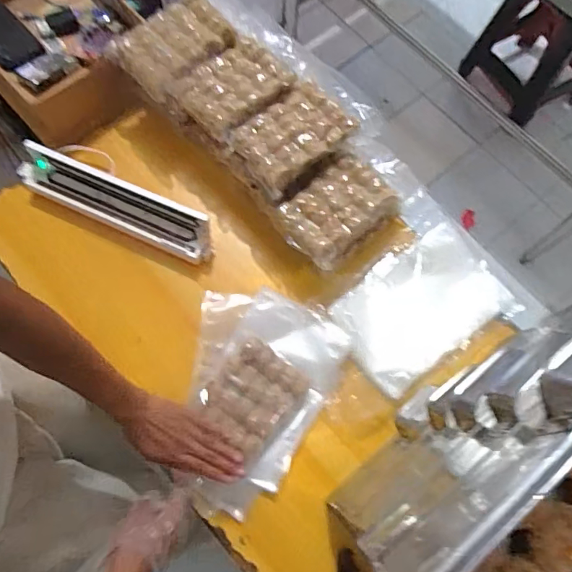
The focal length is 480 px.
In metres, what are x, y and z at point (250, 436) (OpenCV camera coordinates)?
(-0.054, 0.226, 0.719)

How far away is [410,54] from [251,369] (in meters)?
1.654

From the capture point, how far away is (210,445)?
68.4 cm

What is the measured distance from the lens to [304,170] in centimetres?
77.7

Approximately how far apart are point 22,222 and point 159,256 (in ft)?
0.886

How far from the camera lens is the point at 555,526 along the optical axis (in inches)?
12.49

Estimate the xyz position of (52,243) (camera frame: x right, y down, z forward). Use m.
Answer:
(-0.431, -0.079, 0.885)

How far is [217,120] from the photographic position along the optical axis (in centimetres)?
77.3

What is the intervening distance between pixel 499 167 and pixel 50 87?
1.532 meters

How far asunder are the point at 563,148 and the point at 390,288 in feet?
5.160

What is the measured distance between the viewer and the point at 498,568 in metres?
0.312

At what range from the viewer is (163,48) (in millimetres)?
824

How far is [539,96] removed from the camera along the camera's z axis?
5.835 ft

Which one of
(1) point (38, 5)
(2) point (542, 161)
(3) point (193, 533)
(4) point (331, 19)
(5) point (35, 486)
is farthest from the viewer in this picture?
(4) point (331, 19)

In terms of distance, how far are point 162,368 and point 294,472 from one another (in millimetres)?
289

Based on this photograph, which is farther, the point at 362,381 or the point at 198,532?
the point at 198,532

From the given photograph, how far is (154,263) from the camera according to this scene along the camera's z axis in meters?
0.850

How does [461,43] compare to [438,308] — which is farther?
[461,43]

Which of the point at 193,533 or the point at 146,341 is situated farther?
the point at 193,533

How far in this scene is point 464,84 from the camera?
6.020 feet

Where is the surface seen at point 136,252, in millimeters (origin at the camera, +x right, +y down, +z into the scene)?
(-266, -60, 857)

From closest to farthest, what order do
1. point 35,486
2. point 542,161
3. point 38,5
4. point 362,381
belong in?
point 35,486
point 362,381
point 38,5
point 542,161

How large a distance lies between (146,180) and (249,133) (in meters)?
0.245
